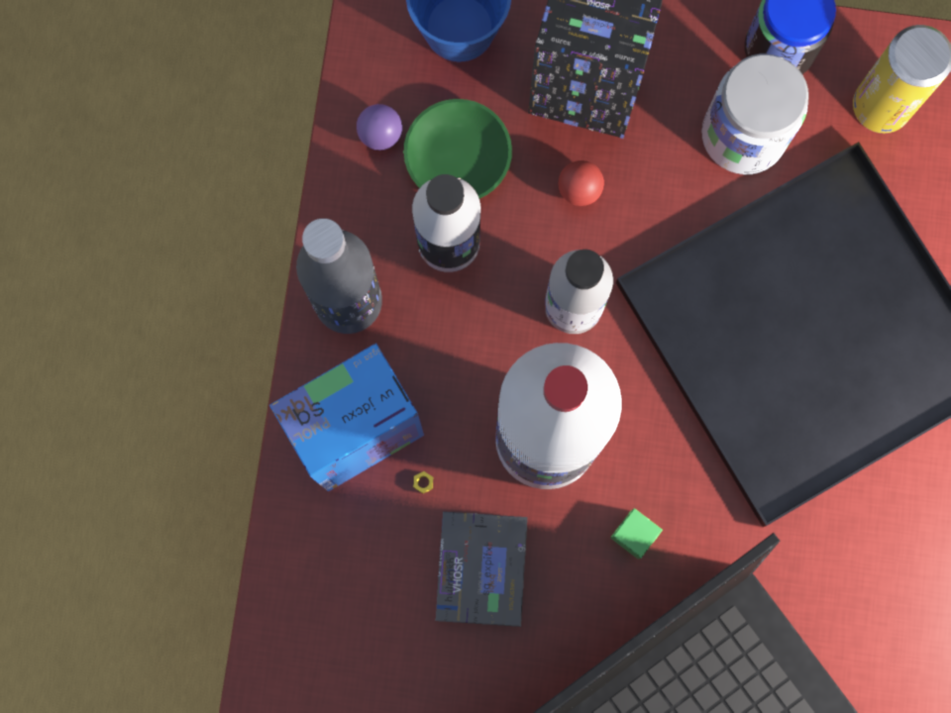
How far from the camera would you say the bowl seen at (459,145) is, in m? Just the number. -> 1.42
How far is the ball seen at (581,182) from me, looking through this camera, in m? Just the number. -> 1.37
Compute the depth of the bottle seen at (447,223) in camera coordinates. I need it in m. Just the number. -> 1.27
Compare the tray seen at (803,332) with the point at (119,678): which one is closer to the camera? -> tray seen at (803,332)
Give me the direct distance from the bottle seen at (447,223) to the point at (451,133). I need it in m. Just the number. -> 0.18
What's the as-the-crow-flies distance from the point at (362,201) to the tray seen at (803,332), in m? Just the number. -> 0.41
